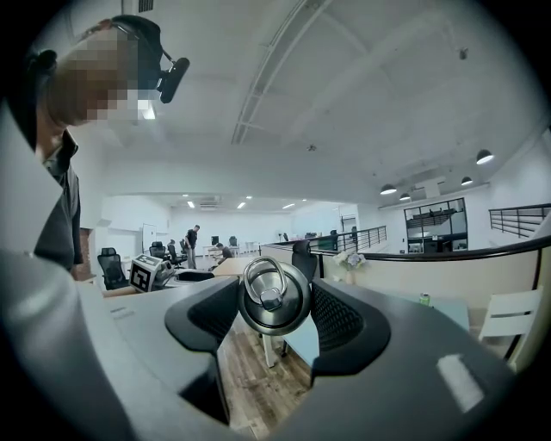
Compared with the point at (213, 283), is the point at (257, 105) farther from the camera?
yes

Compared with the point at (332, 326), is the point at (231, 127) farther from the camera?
yes

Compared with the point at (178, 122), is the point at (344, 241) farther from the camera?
yes

